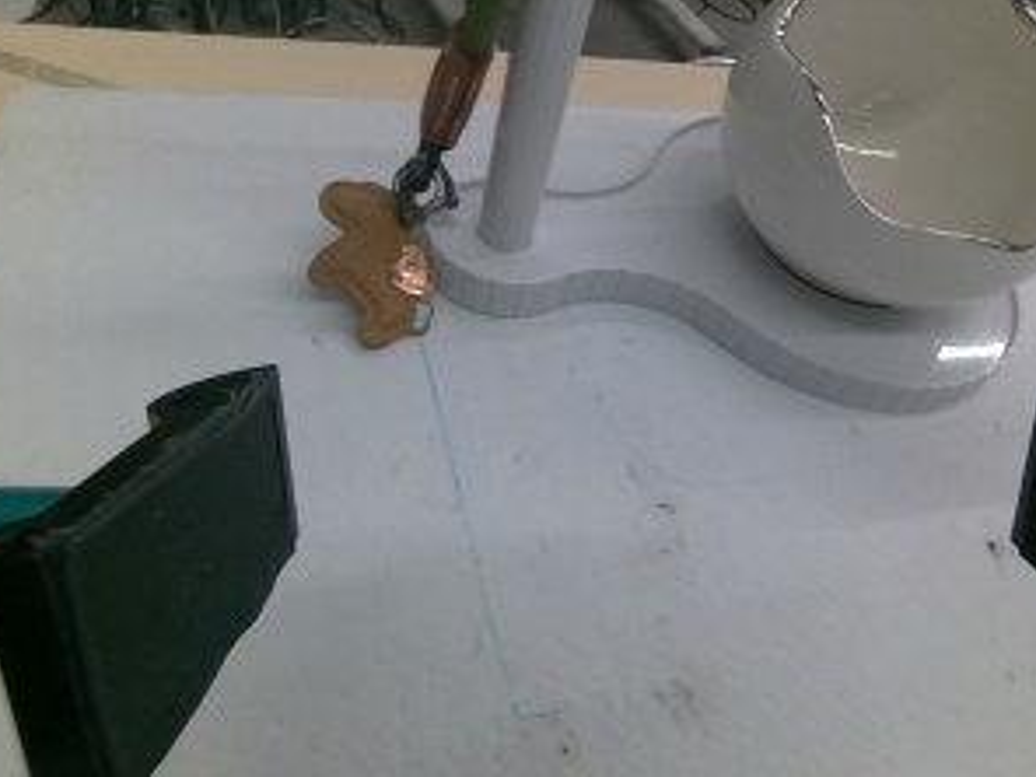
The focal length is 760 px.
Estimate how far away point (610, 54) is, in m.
1.749
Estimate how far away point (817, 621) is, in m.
0.221
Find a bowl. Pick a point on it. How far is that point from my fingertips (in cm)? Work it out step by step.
Where the fingertips would meet: pixel (642, 407), depth ≈ 11.4 cm
Bowl: pixel (918, 152), depth ≈ 32.1 cm
Ahead = object depth - fingertip depth = 32.1 - 11.4 = 20.7 cm
Right of the fingertips ≈ 13.5 cm
Down from the fingertips ≈ -9.5 cm
Total distance = √(ahead² + right² + down²) = √(20.7² + 13.5² + (-9.5)²) = 26.5 cm
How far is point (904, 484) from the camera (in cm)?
26.2
